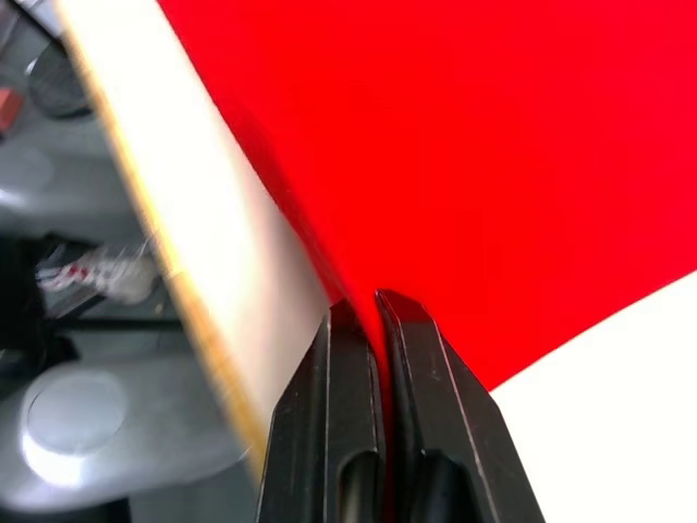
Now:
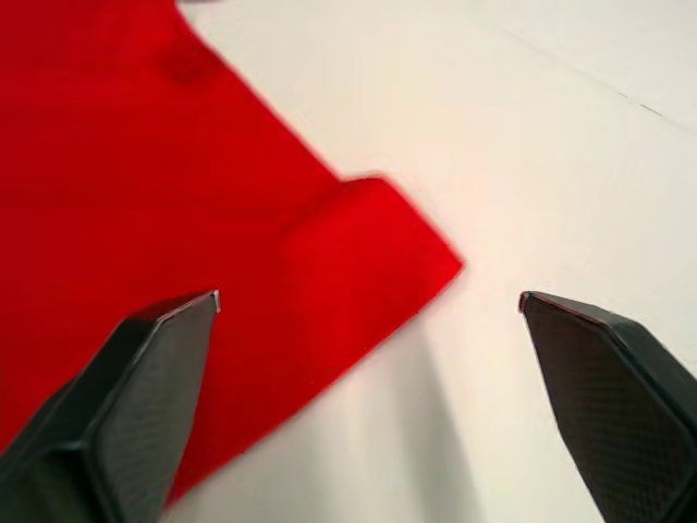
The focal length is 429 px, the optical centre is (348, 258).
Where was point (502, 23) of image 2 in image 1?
out of view
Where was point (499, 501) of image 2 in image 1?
out of view
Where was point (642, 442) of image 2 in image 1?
on the gripper
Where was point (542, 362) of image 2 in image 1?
on the gripper
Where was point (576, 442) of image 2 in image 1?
on the gripper
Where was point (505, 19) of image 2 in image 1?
out of view
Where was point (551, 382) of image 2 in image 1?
on the gripper
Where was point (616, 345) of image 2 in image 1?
on the gripper
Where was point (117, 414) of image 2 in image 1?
on the gripper
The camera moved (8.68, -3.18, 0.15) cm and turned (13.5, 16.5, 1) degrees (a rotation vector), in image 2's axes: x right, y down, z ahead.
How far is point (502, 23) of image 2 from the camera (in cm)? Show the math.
Same point in image 1: out of view, so can't triangulate
Depth ≈ 26.7 cm
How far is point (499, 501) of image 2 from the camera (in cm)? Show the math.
Same point in image 1: out of view, so can't triangulate
Depth ≈ 11.7 cm
